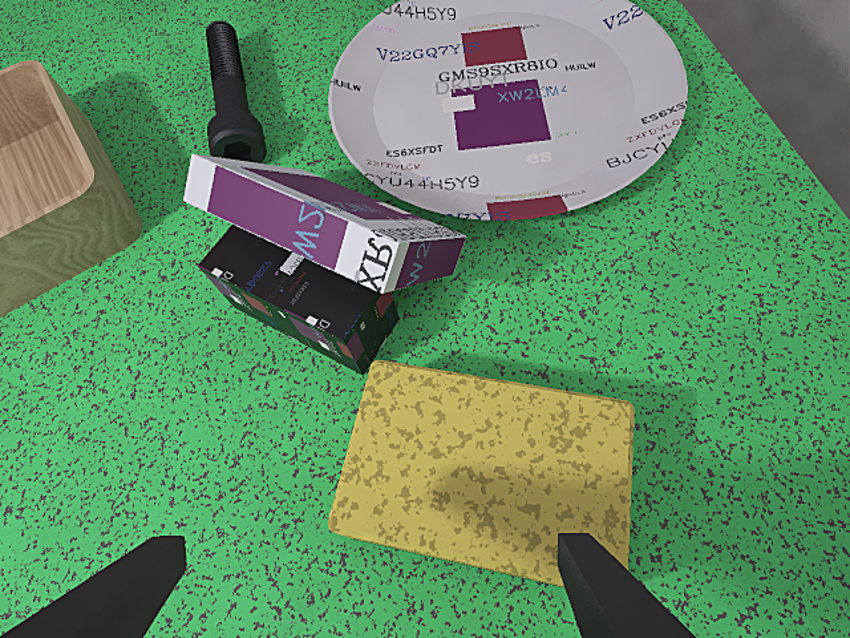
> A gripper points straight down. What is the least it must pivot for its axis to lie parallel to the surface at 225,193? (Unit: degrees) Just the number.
50
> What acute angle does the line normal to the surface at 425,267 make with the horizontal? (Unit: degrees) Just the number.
0
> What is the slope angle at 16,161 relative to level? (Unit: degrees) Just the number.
0
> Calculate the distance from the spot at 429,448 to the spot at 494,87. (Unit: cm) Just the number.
23
